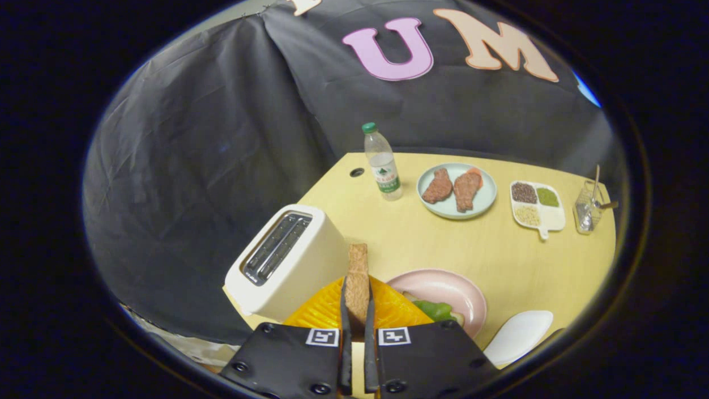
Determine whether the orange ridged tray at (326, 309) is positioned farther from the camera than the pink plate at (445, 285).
no
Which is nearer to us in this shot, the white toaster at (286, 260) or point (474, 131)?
white toaster at (286, 260)
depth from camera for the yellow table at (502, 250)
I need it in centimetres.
26.3
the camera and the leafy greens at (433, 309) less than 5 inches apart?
no
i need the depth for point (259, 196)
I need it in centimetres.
70.5
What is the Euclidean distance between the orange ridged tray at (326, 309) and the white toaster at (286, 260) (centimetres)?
15.7
